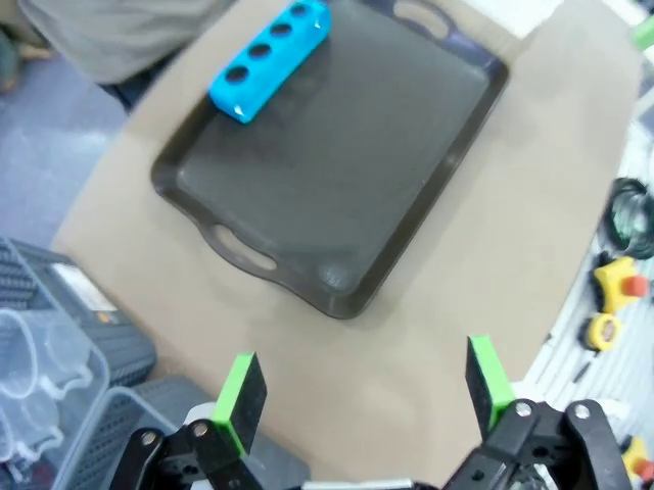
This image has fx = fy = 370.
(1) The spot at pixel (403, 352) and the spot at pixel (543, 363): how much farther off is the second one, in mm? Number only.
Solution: 129
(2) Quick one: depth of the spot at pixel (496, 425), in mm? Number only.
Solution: 83
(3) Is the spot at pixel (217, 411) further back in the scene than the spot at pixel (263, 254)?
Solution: No
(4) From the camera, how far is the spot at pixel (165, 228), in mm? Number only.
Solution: 408
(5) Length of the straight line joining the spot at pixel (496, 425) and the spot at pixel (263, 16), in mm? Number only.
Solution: 529
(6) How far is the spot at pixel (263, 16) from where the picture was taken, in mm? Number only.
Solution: 436
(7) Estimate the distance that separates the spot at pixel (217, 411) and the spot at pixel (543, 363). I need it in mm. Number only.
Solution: 589
